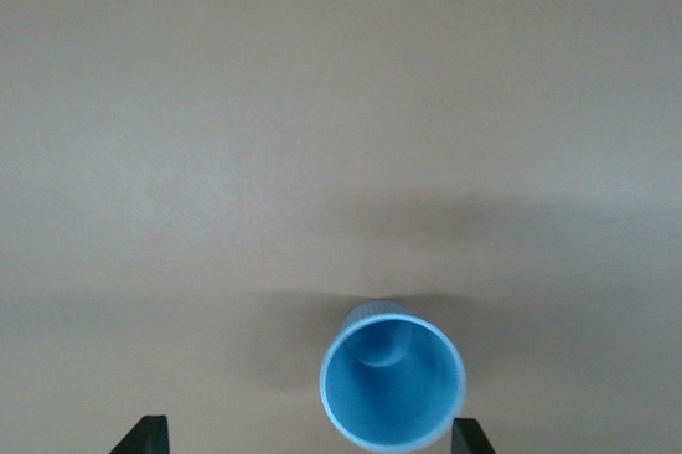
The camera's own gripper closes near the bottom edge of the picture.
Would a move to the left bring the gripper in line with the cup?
No
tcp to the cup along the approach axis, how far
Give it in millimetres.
192 mm
